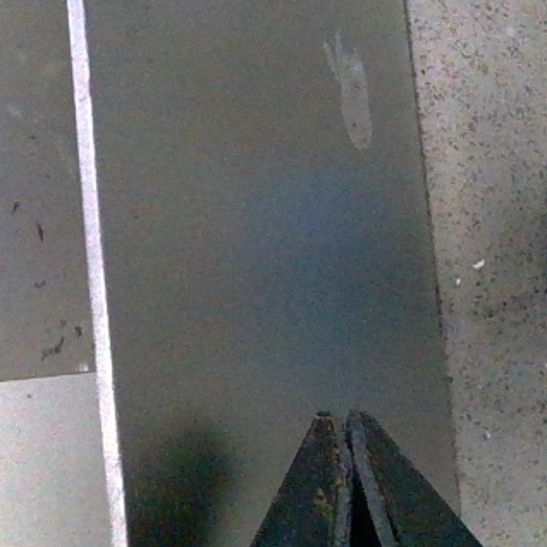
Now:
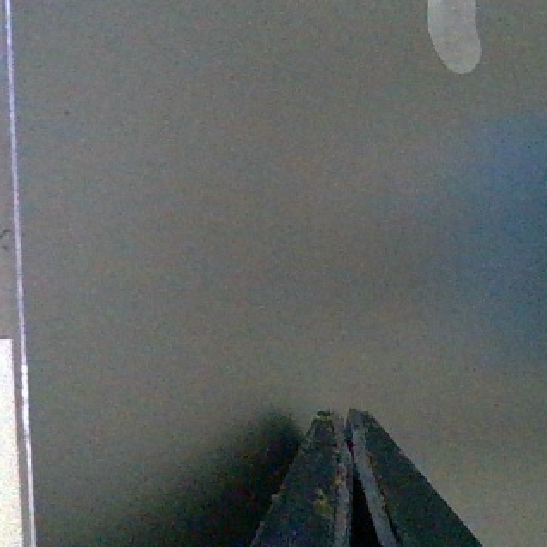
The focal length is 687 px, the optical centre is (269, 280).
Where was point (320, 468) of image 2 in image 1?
on the gripper
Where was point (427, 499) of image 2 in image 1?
on the gripper
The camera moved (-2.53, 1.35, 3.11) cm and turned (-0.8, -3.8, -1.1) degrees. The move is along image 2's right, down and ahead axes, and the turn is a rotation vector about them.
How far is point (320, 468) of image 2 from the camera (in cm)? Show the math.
Same point in image 1: it moves with the camera, so can't triangulate
Estimated depth ≈ 8.2 cm
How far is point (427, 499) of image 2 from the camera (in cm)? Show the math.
Same point in image 1: it moves with the camera, so can't triangulate
Estimated depth ≈ 7.8 cm
